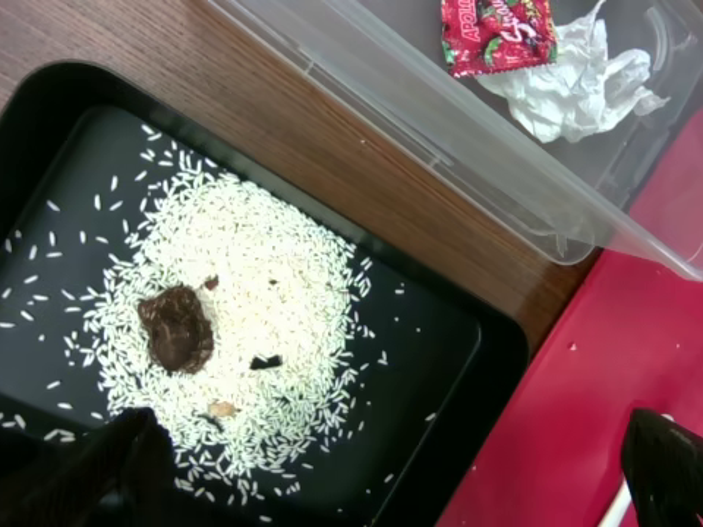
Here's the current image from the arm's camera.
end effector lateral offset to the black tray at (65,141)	15.3 cm left.
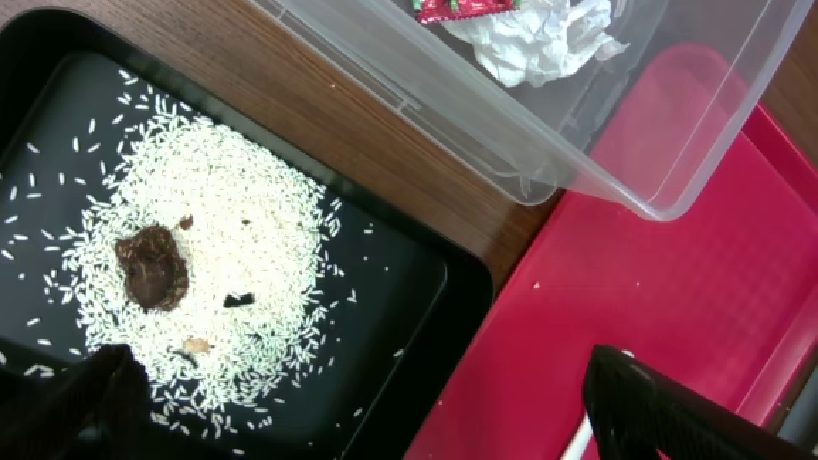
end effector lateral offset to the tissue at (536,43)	9.2 cm right.
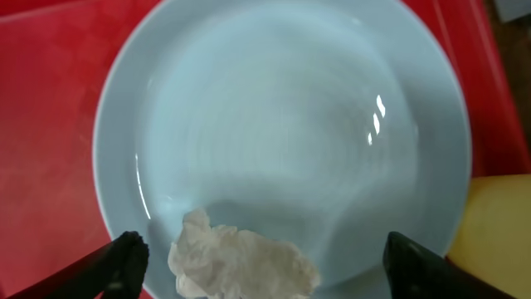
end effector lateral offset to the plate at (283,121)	1.0 cm right.
